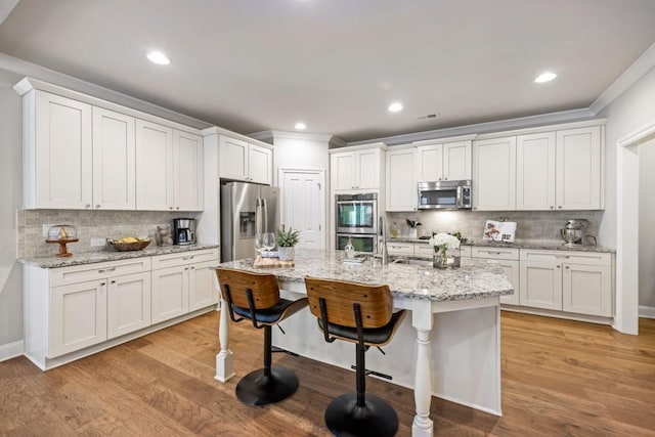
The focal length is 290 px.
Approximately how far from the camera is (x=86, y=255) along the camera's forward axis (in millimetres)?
2887

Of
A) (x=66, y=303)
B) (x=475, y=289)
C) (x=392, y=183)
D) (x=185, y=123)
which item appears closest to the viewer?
(x=475, y=289)

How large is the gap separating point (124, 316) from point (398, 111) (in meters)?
3.92

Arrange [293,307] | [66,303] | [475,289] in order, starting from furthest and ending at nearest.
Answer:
[66,303] → [293,307] → [475,289]

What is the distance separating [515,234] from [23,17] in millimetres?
5548

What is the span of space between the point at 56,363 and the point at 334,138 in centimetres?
446

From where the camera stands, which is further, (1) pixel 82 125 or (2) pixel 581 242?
(2) pixel 581 242

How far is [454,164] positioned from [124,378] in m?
4.55

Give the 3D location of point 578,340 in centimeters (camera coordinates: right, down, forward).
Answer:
(255, 124, 298)

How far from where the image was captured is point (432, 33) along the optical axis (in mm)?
2213

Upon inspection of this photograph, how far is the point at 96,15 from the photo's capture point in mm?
2020

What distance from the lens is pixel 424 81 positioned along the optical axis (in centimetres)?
301

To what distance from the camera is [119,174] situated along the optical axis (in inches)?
123

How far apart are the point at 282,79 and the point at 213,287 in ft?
8.94

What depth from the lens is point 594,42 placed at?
7.63 ft

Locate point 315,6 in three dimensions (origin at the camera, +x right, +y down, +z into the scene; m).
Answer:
(-0.08, -1.39, 1.93)

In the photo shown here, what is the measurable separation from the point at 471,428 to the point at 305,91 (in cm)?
326

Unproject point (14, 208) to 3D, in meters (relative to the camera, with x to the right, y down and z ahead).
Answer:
(-2.78, -0.09, 2.61)

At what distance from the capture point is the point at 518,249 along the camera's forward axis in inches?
148

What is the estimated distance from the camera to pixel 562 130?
12.3 feet

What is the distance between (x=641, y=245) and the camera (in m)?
3.74

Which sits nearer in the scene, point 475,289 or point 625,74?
point 475,289

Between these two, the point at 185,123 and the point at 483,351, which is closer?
the point at 483,351
